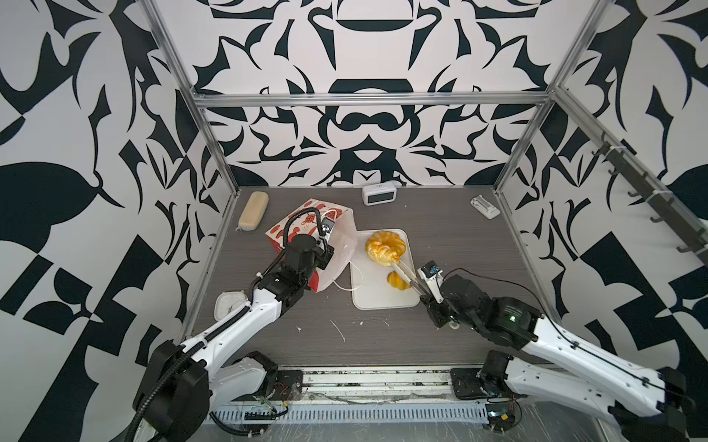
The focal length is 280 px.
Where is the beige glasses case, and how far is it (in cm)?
(256, 203), 112.3 cm
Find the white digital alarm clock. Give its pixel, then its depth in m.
(373, 194), 1.124 m
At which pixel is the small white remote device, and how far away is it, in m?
(483, 207), 1.149 m
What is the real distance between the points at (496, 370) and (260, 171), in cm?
107.8
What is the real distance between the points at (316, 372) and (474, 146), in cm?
99.3
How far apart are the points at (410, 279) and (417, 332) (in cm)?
19.2
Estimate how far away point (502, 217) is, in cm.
115.1
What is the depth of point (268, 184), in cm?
126.6
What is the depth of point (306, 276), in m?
0.643
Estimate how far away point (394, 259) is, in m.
0.812
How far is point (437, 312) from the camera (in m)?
0.651
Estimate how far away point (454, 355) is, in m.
0.804
